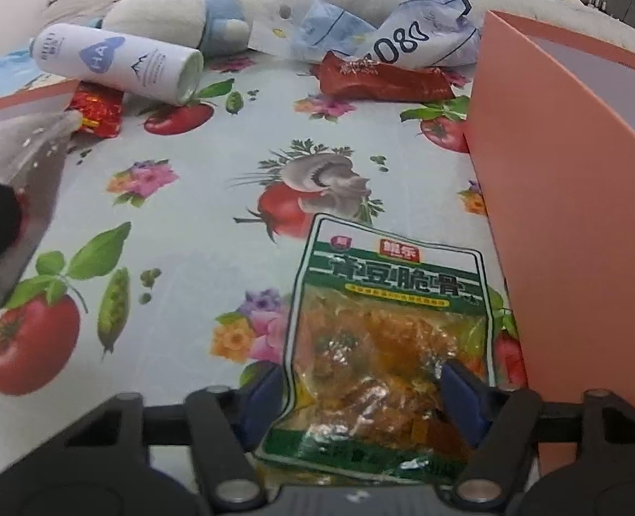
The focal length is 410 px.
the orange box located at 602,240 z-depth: 11.2 cm
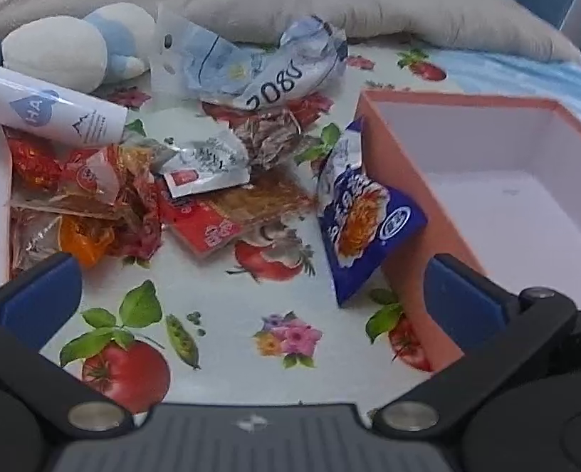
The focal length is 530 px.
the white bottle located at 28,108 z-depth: 48.8 cm
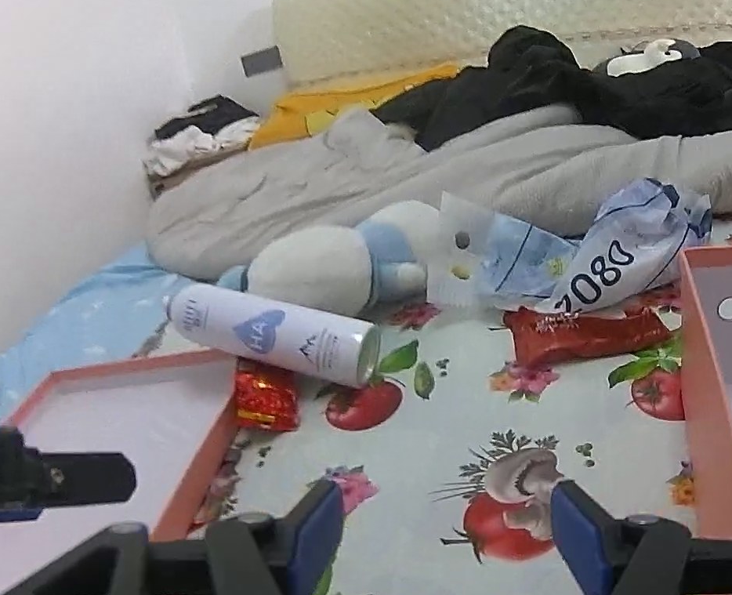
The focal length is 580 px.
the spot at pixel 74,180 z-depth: 165.1 cm
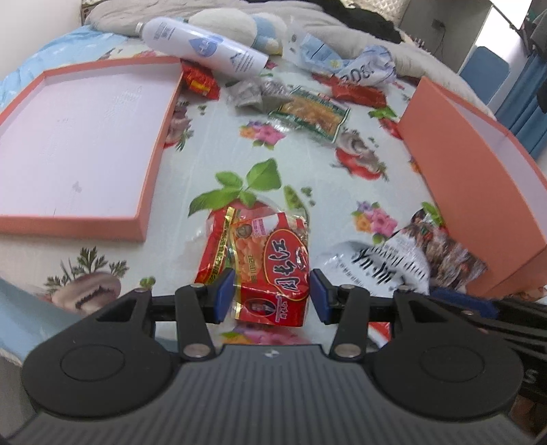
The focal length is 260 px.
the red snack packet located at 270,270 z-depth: 15.3 cm
